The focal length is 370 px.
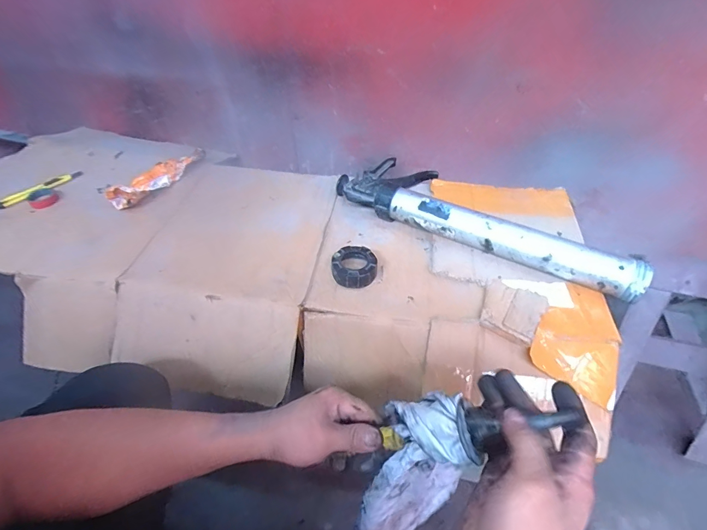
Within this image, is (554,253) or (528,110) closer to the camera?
(554,253)

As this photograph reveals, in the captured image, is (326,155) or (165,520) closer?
(165,520)

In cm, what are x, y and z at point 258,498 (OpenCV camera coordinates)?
(-16.8, 41.5, 66.2)

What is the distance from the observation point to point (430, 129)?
2.448 ft

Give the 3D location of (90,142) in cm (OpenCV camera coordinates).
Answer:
(-54.6, -25.4, 77.5)

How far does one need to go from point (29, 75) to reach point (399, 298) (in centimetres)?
94.0

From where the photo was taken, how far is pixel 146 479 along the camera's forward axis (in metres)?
0.34

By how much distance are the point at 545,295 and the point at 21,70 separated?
1118 millimetres

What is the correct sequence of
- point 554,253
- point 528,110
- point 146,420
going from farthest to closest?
point 528,110 > point 554,253 > point 146,420

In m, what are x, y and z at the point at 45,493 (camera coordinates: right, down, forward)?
(-0.254, 0.188, 0.307)

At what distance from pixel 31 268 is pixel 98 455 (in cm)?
37.5

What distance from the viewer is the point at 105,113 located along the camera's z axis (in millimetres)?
837

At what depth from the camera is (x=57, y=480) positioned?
31.1cm

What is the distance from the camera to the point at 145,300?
1.736 feet

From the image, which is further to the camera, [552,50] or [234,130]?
[234,130]

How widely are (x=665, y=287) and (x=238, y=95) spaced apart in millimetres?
854

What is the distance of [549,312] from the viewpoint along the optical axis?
0.49 m

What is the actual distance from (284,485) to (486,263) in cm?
52.9

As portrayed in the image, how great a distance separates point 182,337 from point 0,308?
0.71m

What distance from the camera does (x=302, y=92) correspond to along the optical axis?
0.75 meters

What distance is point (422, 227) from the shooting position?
23.79 inches

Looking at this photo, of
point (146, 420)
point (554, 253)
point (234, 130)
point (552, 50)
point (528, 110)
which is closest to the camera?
point (146, 420)

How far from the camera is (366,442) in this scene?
13.71 inches
